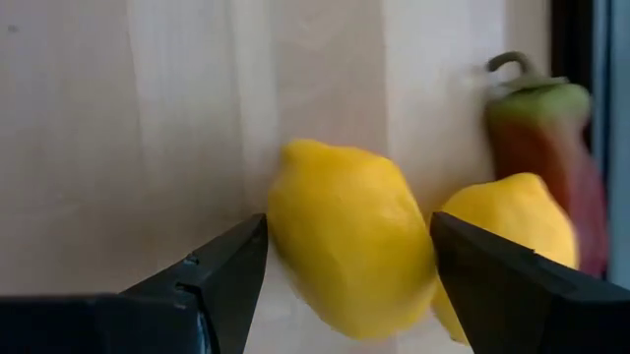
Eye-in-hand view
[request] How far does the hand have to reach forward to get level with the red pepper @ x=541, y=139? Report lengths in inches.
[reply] 1.3 in
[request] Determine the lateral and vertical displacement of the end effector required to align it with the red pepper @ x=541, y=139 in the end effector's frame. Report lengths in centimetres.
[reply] 8.4 cm to the right / 2.4 cm up
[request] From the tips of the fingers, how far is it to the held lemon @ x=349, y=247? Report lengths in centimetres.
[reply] 2.5 cm
